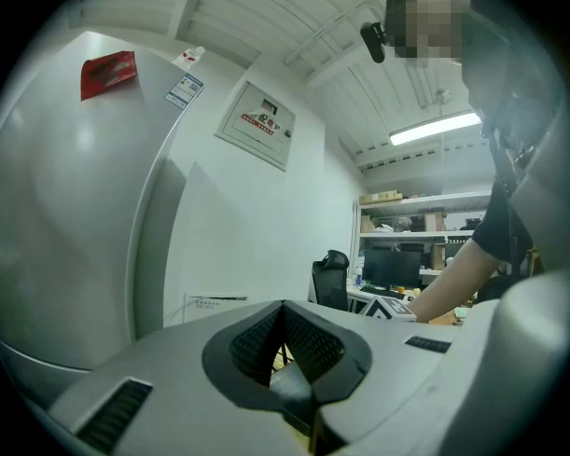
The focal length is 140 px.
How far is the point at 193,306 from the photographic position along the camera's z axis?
20.11 inches

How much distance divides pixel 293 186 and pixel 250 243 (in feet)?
1.536

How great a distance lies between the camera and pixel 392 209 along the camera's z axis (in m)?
1.693

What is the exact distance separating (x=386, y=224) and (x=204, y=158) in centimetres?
257.2

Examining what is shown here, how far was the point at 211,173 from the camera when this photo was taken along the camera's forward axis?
593mm

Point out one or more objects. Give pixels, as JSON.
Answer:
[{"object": "ceiling tube lamp", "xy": [434, 129]}, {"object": "refrigerator", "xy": [71, 224]}]

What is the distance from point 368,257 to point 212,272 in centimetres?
155.7

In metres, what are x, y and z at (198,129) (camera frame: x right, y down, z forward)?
(-0.424, -0.488, 0.546)

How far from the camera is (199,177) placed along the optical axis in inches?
22.01

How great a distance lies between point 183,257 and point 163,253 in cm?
8.7

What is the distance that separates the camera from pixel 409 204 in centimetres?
144.1

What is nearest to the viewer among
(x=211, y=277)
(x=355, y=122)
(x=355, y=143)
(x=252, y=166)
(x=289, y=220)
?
(x=211, y=277)

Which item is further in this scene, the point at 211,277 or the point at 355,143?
the point at 355,143

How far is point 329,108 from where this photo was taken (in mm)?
1456

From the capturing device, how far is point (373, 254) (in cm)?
142.3

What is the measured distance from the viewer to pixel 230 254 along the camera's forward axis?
64.2cm

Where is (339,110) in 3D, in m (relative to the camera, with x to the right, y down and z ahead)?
(0.698, -1.524, 1.453)

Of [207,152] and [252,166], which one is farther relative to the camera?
[252,166]
